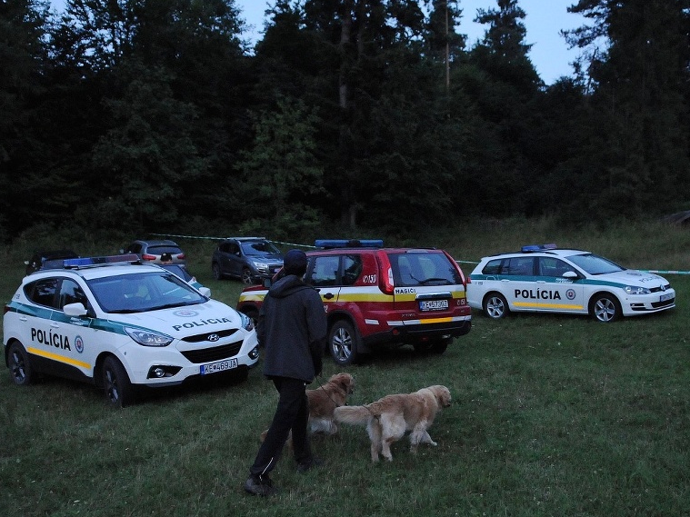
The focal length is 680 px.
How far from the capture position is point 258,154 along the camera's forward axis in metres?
37.9

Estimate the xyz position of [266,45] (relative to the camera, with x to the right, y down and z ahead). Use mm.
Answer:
(-5391, -14682, 47160)

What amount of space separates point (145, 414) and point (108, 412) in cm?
57

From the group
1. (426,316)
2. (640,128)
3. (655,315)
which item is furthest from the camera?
(640,128)

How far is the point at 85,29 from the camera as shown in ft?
137

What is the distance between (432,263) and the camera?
1005cm

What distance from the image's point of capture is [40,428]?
7.18 metres

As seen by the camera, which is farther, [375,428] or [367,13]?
[367,13]

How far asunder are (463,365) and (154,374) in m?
4.25

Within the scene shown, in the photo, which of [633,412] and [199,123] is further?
[199,123]

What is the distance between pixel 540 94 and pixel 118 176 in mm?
38049

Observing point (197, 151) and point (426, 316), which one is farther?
point (197, 151)

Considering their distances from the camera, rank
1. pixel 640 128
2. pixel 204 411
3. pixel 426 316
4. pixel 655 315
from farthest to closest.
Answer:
1. pixel 640 128
2. pixel 655 315
3. pixel 426 316
4. pixel 204 411

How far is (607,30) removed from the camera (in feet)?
137

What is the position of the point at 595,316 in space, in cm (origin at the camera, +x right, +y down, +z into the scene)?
(500, 116, 1356)

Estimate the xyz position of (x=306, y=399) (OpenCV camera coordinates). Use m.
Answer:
(-0.30, 1.12, 5.44)

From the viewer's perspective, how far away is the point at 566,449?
5.74 metres

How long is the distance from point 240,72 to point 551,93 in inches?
1080

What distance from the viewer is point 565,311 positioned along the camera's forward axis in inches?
549

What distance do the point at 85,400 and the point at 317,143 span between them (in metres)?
34.9

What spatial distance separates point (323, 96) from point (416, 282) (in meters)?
33.2

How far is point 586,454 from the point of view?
557cm

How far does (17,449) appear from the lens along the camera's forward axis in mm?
6543
